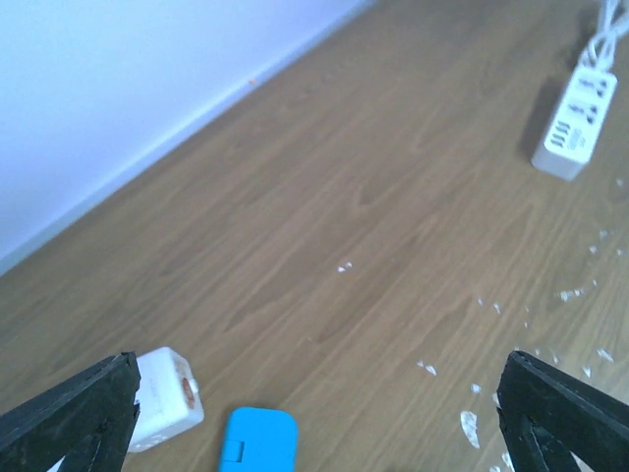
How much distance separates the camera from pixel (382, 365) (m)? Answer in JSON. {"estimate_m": 0.340}
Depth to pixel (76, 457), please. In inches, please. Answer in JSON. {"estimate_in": 3.1}
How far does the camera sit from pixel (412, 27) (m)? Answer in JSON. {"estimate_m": 0.587}
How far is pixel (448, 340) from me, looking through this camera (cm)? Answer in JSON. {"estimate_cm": 34.9}
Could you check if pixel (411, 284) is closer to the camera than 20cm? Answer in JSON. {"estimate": false}
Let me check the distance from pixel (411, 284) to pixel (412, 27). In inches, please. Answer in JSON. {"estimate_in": 16.9}
